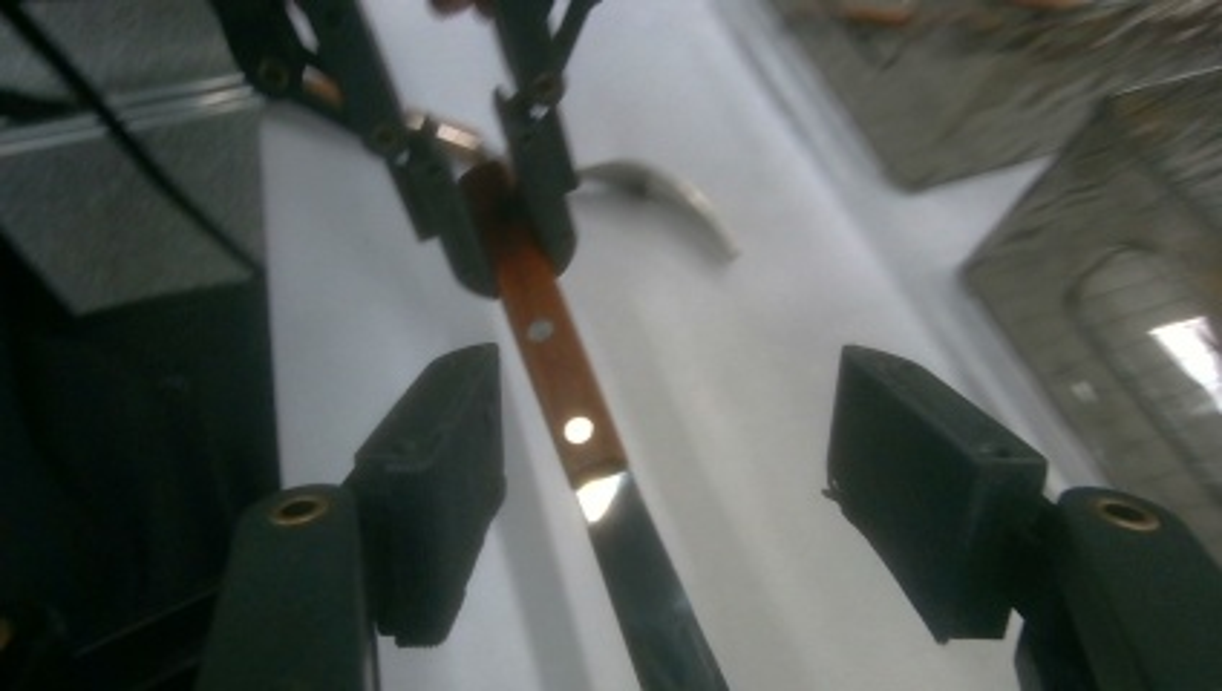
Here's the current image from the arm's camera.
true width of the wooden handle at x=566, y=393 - 1.3 centimeters
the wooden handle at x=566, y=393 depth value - 13.6 centimeters
